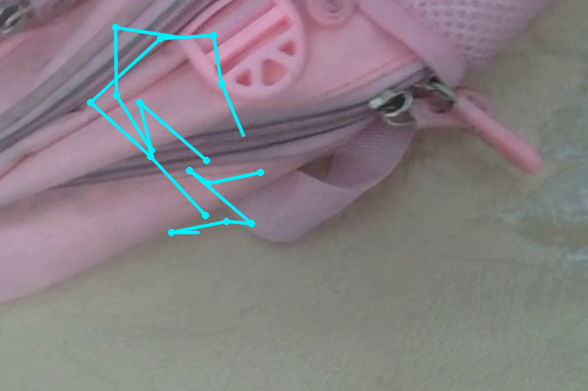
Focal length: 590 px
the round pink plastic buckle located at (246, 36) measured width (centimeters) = 3.1
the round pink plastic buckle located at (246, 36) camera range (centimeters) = 16.3
